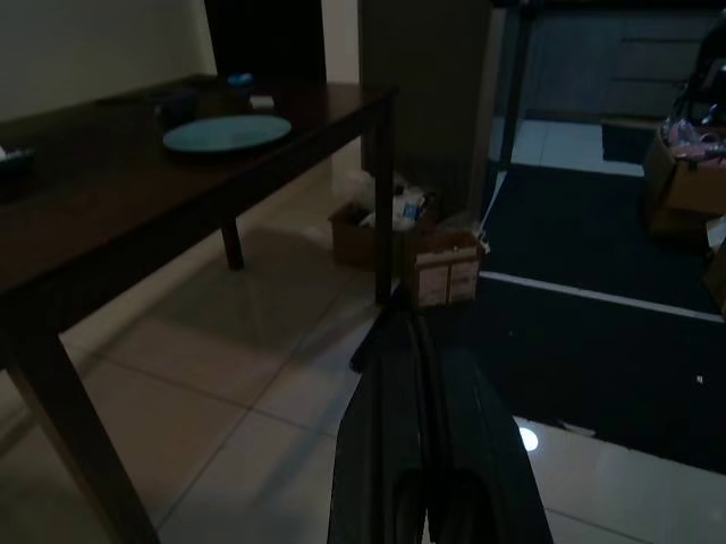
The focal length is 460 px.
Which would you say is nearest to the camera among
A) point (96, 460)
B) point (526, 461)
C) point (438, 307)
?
point (526, 461)

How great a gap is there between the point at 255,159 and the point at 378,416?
692 mm

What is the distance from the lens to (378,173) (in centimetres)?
125.9

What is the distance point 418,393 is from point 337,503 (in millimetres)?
21

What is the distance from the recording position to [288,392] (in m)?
1.19

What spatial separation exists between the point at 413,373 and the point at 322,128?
2.747ft

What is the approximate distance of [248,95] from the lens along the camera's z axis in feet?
3.66

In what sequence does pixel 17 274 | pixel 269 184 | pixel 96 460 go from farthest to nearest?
pixel 269 184 → pixel 96 460 → pixel 17 274

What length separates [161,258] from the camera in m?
0.57

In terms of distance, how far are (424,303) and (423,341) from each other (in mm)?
1391

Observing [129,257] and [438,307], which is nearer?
[129,257]

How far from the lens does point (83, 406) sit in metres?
0.52

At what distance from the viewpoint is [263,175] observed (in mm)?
729

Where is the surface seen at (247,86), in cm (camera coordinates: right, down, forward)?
(-30.0, -46.7, 121.3)

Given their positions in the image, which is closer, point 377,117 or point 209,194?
point 209,194

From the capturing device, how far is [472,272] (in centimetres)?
143.5

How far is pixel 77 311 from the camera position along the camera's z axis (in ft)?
1.58

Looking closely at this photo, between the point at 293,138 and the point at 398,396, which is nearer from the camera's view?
the point at 398,396

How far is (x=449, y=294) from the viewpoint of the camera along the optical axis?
4.804 feet

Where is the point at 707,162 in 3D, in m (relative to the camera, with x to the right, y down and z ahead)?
(1.217, -0.366, 1.648)

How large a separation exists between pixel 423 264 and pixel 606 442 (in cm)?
63.9

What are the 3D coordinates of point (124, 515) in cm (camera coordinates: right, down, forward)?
(-31.3, 32.7, 61.0)

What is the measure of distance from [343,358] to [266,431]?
0.953ft
